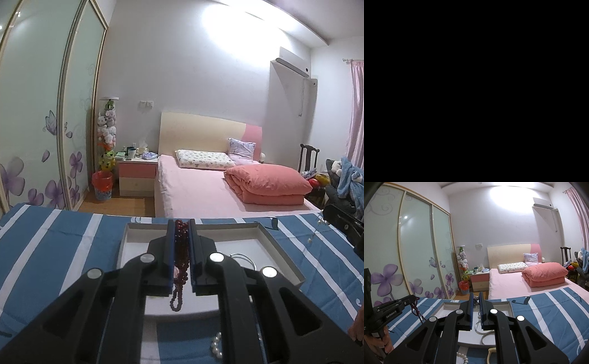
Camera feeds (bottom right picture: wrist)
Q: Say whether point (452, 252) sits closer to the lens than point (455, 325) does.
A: No.
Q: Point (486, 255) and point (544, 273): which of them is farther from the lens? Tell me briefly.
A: The farther one is point (486, 255).
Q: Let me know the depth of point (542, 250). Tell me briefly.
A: That's 1.85 m.
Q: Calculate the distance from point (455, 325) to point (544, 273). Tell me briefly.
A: roughly 1.23 m
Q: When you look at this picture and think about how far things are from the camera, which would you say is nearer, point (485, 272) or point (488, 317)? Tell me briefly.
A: Point (488, 317).
